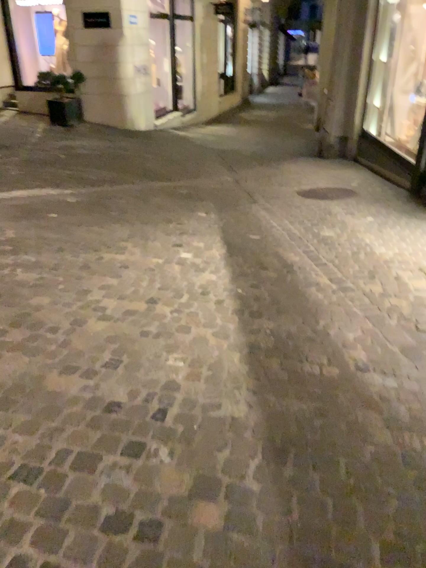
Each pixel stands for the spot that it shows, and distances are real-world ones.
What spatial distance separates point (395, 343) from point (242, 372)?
0.91 metres

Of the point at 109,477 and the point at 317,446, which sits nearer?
the point at 109,477

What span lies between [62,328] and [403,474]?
1.81 meters

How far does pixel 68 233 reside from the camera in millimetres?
4258

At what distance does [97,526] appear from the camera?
1.41 meters

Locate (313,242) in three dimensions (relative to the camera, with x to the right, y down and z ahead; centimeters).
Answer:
(89, -32, 417)

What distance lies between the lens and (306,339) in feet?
8.41

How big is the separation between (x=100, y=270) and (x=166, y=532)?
2.27 meters

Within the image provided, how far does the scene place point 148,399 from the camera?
2.01 metres

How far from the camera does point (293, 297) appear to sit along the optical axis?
3094mm

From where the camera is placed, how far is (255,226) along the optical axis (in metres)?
4.56

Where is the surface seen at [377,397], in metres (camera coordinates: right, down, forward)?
(0.72, 0.52, 2.07)

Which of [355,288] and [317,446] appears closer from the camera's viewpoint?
[317,446]

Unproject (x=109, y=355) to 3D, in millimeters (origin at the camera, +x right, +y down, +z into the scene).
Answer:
(-513, 383, 2340)

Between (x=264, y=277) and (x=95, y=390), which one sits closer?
(x=95, y=390)

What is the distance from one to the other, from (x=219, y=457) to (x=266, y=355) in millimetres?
787

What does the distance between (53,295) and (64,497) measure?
5.53 ft

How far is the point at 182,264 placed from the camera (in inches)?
142

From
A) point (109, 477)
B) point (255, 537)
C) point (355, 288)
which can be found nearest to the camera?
point (255, 537)

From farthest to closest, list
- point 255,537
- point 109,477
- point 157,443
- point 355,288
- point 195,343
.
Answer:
1. point 355,288
2. point 195,343
3. point 157,443
4. point 109,477
5. point 255,537

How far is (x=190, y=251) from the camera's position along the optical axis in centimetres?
388

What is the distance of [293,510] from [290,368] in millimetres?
861

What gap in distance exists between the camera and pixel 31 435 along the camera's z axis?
1.79m
